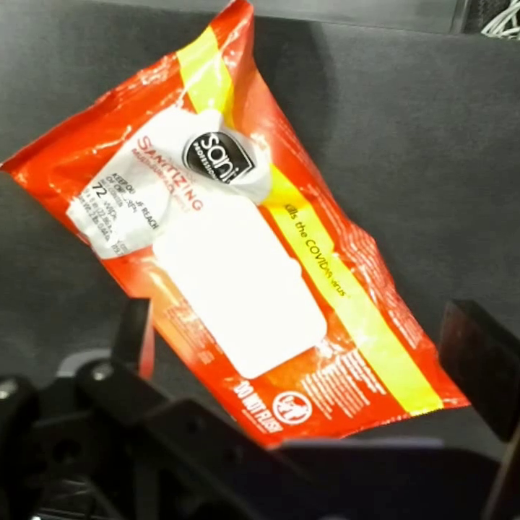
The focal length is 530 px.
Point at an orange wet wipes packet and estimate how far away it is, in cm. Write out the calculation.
Position in the image: (186, 317)
Endpoints: (121, 84), (362, 430)
Apparent span = √((362 − 121)² + (430 − 84)²) = 422 px
True span ≈ 26.4 cm
Distance from the camera = focal length × true span ÷ apparent span = 530 × 26.4 ÷ 422 = 33.2 cm
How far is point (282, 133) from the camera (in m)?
0.29
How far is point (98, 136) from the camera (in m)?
0.28
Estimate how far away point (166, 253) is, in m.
0.30
